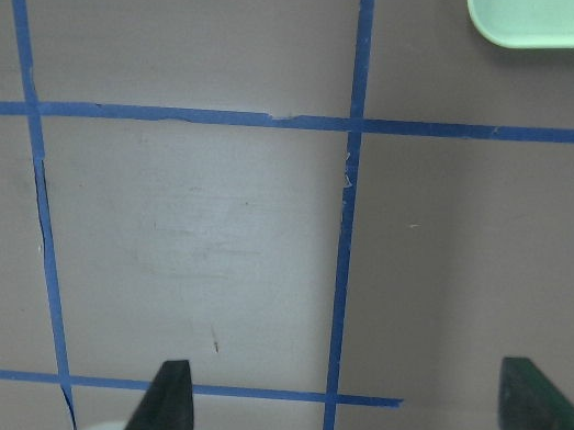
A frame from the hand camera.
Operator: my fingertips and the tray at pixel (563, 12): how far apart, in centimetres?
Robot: 30.9
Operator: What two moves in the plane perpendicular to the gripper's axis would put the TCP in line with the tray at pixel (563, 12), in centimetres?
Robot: right by 15.3; up by 15.3
